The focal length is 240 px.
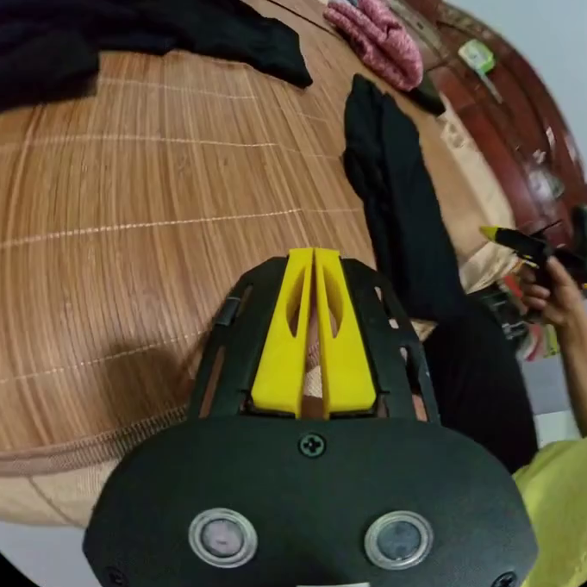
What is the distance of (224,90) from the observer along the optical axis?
0.701 feet

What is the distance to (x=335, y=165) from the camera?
0.945ft

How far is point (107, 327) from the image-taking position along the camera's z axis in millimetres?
124

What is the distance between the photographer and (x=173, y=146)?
17.0 cm

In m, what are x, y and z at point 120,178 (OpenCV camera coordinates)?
(-0.132, -0.079, 0.142)

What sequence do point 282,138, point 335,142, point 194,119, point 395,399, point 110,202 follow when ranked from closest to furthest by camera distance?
point 395,399 < point 110,202 < point 194,119 < point 282,138 < point 335,142

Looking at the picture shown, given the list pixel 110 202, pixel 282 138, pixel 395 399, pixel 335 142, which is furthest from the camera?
pixel 335 142

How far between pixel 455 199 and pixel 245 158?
65.9 cm

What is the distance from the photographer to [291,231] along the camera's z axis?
0.22 meters

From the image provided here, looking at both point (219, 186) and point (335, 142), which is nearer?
point (219, 186)

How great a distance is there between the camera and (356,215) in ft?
0.92

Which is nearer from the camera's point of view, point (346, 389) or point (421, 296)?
point (346, 389)

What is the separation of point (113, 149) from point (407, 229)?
12.76 inches

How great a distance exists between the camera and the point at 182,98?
0.18 m

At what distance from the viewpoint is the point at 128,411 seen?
0.12 metres

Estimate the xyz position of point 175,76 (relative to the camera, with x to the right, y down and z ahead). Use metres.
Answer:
(-0.138, -0.230, 0.180)

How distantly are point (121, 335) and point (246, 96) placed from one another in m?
0.28

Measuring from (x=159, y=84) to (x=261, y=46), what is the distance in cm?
21.4

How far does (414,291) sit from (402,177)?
18.5 cm

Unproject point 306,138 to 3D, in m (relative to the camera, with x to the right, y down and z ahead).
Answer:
(0.014, -0.198, 0.270)

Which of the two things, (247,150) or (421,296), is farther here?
(421,296)

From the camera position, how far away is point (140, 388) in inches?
4.98

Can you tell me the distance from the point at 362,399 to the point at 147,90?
0.963 ft
